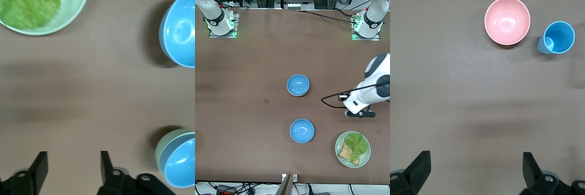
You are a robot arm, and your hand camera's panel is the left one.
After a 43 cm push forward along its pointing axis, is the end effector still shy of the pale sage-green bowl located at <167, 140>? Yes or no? No
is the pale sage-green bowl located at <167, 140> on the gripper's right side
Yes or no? Yes
